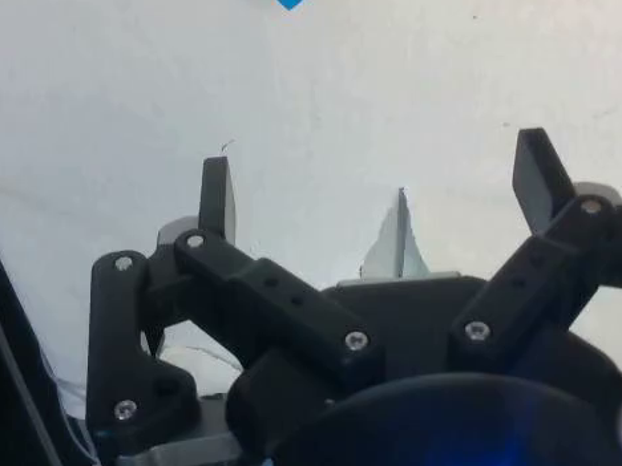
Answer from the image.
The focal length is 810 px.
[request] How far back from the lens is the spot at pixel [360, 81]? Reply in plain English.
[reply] About 62.9 centimeters from the camera.
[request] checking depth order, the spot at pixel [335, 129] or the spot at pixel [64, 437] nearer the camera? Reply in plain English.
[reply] Going with the spot at pixel [335, 129].
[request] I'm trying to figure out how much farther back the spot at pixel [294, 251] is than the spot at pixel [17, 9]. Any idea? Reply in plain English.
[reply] Roughly 17.8 centimeters.
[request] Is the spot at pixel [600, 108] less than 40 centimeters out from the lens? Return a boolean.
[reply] false
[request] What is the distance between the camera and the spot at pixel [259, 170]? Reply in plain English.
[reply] Maybe 69.0 centimeters.
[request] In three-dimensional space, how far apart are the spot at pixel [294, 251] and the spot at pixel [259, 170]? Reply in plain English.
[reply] About 10.3 centimeters.
